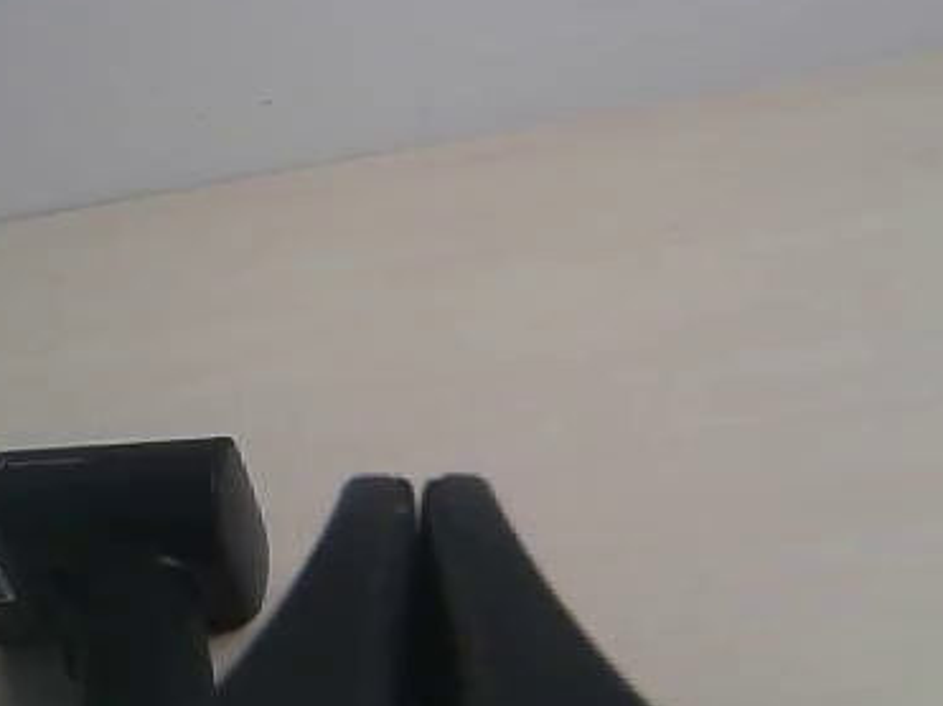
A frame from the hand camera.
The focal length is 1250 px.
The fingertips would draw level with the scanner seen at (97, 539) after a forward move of 21 centimeters.
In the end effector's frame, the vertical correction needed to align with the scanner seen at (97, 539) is 14 centimeters down.
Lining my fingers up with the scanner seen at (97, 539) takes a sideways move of 9 centimeters to the left.
